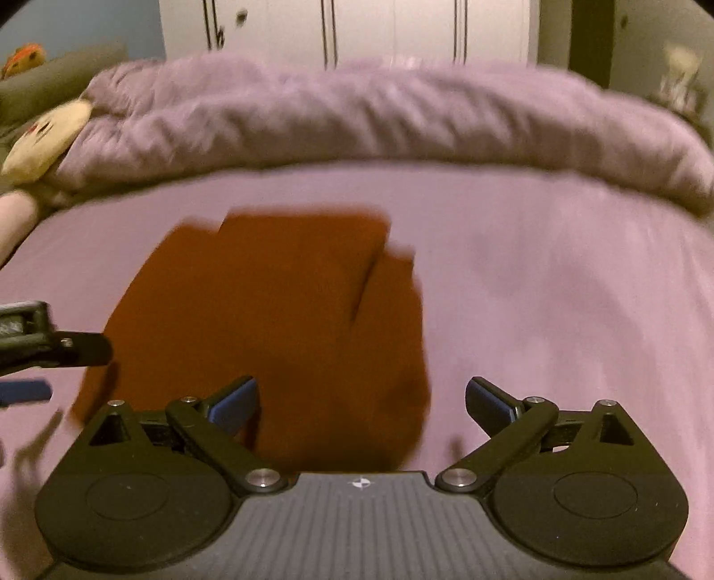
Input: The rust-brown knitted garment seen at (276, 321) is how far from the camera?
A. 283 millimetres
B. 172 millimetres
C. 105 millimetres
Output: B
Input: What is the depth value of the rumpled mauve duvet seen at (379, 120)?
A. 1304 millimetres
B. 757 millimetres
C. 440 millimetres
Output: C
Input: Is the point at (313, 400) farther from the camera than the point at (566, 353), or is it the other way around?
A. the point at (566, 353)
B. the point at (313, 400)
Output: A
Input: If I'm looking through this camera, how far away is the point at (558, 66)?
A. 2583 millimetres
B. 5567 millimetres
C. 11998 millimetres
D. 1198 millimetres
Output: A
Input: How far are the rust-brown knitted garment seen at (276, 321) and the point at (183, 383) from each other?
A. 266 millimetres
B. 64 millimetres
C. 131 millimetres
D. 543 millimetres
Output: B
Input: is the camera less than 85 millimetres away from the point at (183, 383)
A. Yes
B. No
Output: B
